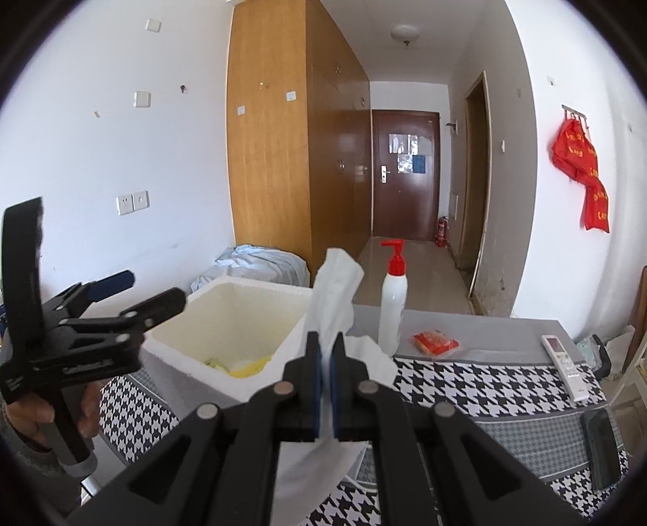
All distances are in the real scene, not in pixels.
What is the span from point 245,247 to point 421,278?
174.7 centimetres

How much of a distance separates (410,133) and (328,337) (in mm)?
3866

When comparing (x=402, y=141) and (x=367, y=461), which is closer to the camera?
(x=367, y=461)

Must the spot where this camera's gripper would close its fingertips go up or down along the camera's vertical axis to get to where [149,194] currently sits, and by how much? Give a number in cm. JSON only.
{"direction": "up", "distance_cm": 43.7}

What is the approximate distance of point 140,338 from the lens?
0.104 m

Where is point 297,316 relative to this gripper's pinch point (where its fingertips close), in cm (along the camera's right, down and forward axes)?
(-3.4, 1.4, 17.0)

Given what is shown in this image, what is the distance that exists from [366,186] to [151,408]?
3.326 metres

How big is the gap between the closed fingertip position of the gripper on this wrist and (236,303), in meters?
0.233

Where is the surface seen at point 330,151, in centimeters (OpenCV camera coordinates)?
(4.3, -89.5, 164.3)

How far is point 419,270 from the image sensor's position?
2.607 m

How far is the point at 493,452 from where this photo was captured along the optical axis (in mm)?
43

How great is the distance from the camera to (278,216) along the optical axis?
1.511 m

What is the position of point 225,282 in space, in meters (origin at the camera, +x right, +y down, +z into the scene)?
(-0.137, 0.010, 0.325)

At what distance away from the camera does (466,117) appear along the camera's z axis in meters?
1.899

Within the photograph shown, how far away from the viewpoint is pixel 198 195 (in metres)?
1.281

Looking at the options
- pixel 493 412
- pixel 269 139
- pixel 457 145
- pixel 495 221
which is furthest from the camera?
pixel 457 145

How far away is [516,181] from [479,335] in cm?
127.1

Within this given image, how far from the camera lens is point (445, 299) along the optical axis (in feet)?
6.632

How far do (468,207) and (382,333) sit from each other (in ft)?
8.334

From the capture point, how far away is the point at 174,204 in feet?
3.675

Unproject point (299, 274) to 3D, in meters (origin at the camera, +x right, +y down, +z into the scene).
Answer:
(-0.150, -0.005, 1.471)

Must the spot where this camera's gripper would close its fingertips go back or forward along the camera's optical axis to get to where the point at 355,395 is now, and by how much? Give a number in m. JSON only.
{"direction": "back", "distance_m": 0.054}

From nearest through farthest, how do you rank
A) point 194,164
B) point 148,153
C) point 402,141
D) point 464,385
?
point 464,385 < point 148,153 < point 194,164 < point 402,141

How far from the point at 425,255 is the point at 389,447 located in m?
3.267

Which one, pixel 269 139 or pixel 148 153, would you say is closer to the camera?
pixel 148 153

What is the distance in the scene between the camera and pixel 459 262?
8.397 ft

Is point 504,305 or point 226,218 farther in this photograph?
point 226,218
